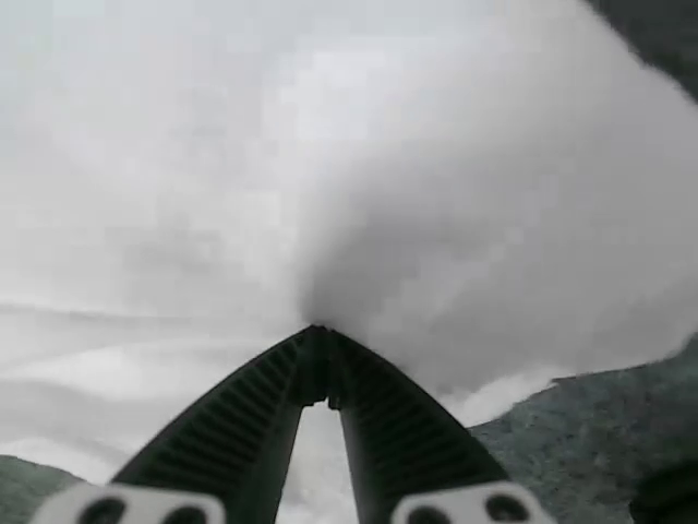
Input: Could you estimate how far the point at column 67, row 306 is from the camera? Report lengths in centimeters.
Output: 14.1 cm
Input: If you stretched a string from the point at column 399, row 167 straight to the point at column 67, row 306, how long would it be? Report lengths in centimeters.
Output: 10.3 cm
Input: Between the point at column 302, row 462 and the point at column 199, row 268, which is nearer the lens?
Output: the point at column 199, row 268
Input: Which object has the greater depth, the point at column 261, row 361 or the point at column 165, row 418?
Output: the point at column 165, row 418
Input: I'd like the distance from the camera to the point at column 513, row 137. Report lengths in centimeters.
Output: 10.5 cm
